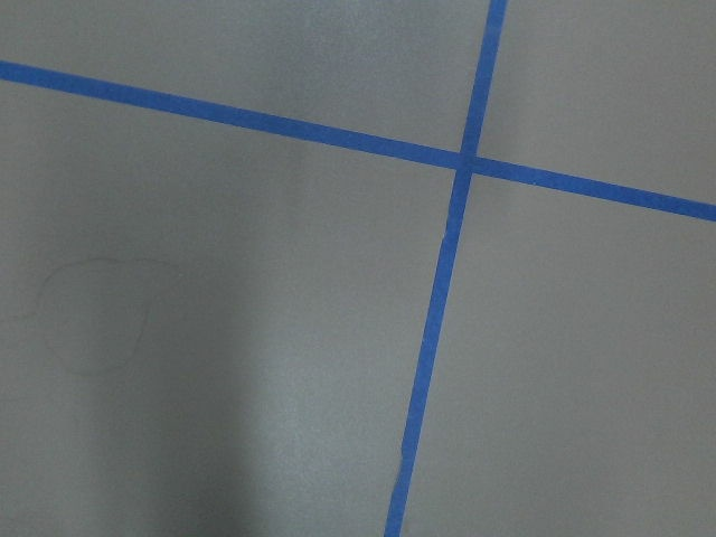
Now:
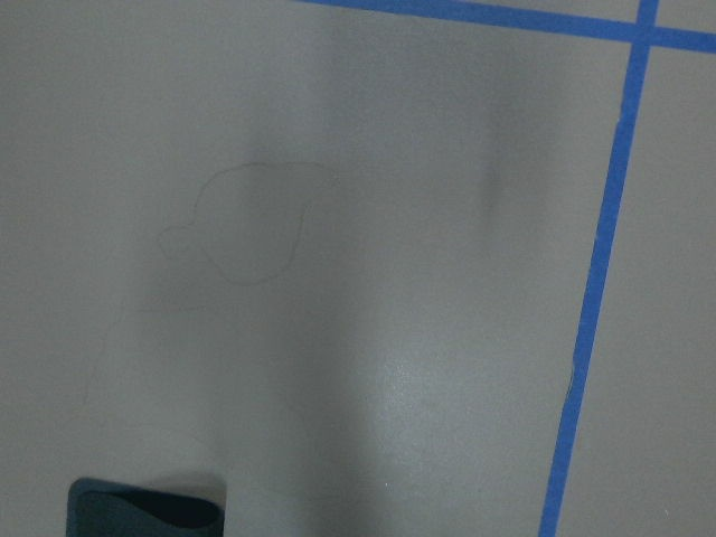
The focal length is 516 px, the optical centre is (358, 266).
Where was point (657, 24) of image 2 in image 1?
[478, 155]
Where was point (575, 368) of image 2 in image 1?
[403, 458]
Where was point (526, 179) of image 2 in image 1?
[361, 285]
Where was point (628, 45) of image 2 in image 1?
[452, 171]
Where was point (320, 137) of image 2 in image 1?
[167, 236]
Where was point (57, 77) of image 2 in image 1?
out of view
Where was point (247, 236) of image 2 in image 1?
[90, 328]
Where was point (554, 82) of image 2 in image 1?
[387, 199]
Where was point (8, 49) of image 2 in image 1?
out of view
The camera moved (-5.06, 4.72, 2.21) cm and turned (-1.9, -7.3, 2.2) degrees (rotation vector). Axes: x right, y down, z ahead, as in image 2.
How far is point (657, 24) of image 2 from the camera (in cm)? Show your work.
Match in image 1: (478, 155)
Lens distortion: small
With the camera's turn undone = (478, 155) rotated by (1.9, 7.3, -2.2) degrees = (546, 126)
Shift in x = 546 − 657 = -111 px
Pixels from centre = 546 − 358 = 188 px
Depth = (focal length × move right − pixels from centre × move ahead) ÷ shift = (516 × (-5.06) − 188 × 2.21) ÷ (-111) = (-2610.96 − 415.48) ÷ (-111) = -3026.44 ÷ (-111) = 27.3 cm
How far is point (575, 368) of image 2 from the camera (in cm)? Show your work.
Match in image 1: (403, 458)
Lens distortion: small
With the camera's turn undone = (403, 458) rotated by (1.9, 7.3, -2.2) degrees = (477, 439)
Shift in x = 477 − 575 = -98 px
Pixels from centre = 477 − 358 = 119 px
Depth = (focal length × move right − pixels from centre × move ahead) ÷ shift = (516 × (-5.06) − 119 × 2.21) ÷ (-98) = (-2610.96 − 262.99) ÷ (-98) = -2873.95 ÷ (-98) = 29.3 cm
